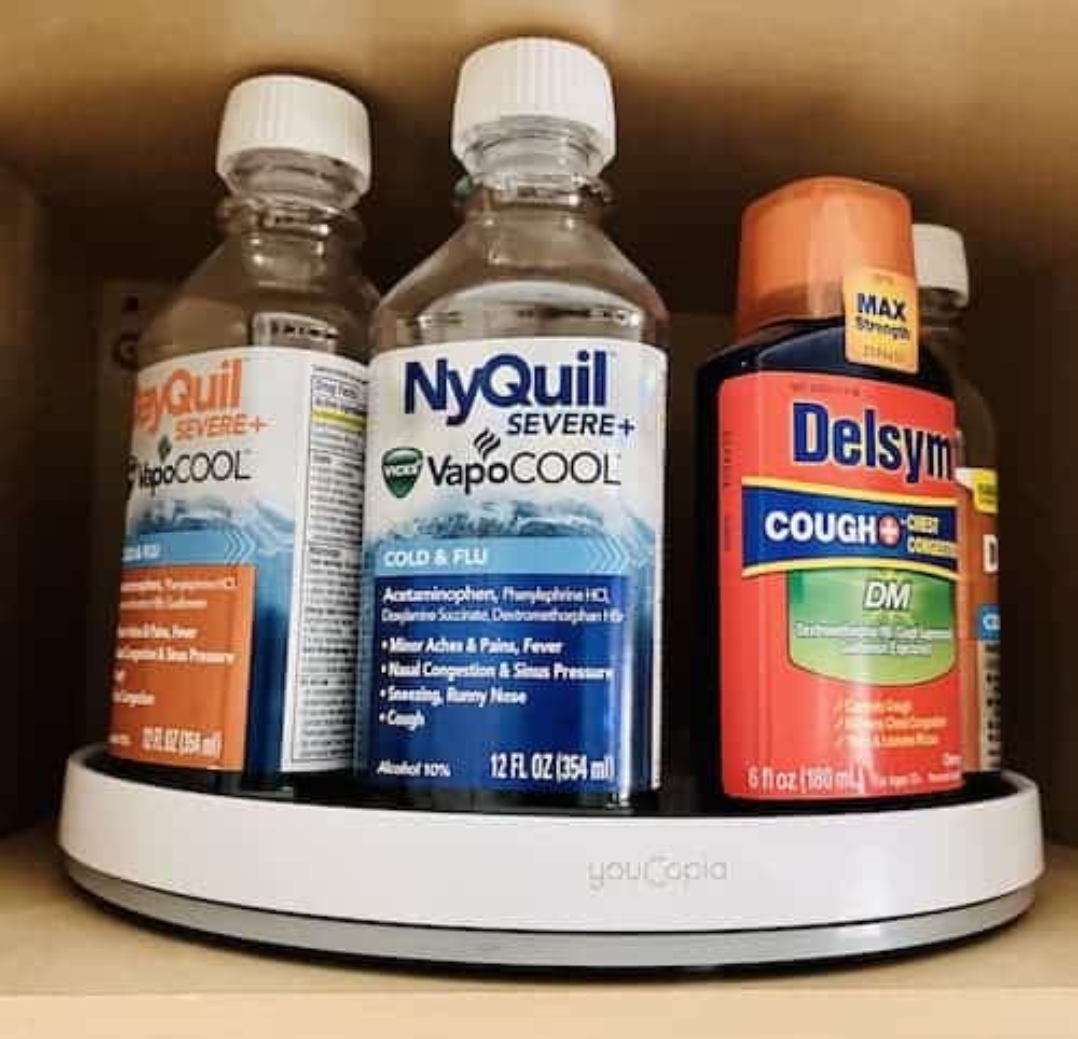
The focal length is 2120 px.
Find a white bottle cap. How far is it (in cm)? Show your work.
Position in the image: (533, 89)
Opposite edges: (458, 87), (613, 91)
Apparent size = √((613 - 458)² + (91 - 87)²) = 155 px
Real size ≈ 4.1 cm
Depth = focal length · real size / apparent size = 2120 · 4.1 / 155 = 56.1 cm
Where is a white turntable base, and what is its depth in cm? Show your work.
Position in the image: (553, 878)
Opposite edges: (70, 861), (1027, 887)
Apparent size = √((1027 - 70)² + (887 - 861)²) = 957 px
Real size ≈ 23.1 cm
Depth = focal length · real size / apparent size = 2120 · 23.1 / 957 = 51.2 cm
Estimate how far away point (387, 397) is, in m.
0.558
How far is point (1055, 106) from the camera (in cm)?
58.8
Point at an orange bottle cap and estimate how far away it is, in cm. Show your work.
Position in the image: (816, 246)
Opposite edges: (738, 294), (904, 197)
Apparent size = √((904 - 738)² + (294 - 197)²) = 192 px
Real size ≈ 5.3 cm
Depth = focal length · real size / apparent size = 2120 · 5.3 / 192 = 58.5 cm
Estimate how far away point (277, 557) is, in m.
0.563
